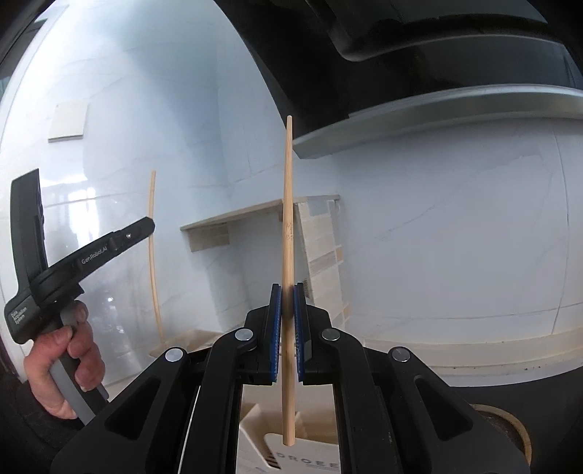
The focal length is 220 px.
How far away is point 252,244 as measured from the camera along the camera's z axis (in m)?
0.506

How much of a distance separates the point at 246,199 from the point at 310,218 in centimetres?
25.6

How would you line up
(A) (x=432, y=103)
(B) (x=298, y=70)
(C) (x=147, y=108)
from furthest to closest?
(C) (x=147, y=108)
(B) (x=298, y=70)
(A) (x=432, y=103)

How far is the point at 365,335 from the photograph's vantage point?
0.370 metres

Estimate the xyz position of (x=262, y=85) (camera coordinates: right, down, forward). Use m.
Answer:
(-0.063, -0.337, 0.409)

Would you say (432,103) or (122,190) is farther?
(122,190)

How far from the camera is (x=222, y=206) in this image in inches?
20.51

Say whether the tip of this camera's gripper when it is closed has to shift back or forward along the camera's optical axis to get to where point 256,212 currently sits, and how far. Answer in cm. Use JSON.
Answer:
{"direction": "forward", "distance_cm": 16.9}

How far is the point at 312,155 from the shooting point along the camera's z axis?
303mm

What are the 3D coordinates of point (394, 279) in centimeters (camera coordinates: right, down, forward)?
(16.2, 6.4, 32.4)

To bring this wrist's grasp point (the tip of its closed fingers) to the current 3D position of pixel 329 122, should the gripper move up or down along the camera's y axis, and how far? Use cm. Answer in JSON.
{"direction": "up", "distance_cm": 18.1}

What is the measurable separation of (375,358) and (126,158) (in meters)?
0.487

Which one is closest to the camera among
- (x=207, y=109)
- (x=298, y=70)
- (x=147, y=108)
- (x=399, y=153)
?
(x=298, y=70)

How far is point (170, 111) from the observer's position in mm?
405

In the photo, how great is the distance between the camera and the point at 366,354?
0.069m

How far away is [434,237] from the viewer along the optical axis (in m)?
0.275

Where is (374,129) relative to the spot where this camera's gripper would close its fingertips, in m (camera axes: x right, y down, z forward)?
(0.098, -0.168, 0.105)

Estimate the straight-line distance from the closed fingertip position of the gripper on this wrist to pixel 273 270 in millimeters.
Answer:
359

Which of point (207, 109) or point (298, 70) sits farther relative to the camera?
point (207, 109)

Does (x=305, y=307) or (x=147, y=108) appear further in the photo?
(x=147, y=108)

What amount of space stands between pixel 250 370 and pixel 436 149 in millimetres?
330

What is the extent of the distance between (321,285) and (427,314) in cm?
18.5

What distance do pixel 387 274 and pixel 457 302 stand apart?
0.127m

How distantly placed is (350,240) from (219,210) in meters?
0.316

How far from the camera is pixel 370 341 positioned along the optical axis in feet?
1.186

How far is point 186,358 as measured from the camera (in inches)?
2.55

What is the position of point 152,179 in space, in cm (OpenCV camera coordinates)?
(-27.5, -11.7, 37.3)
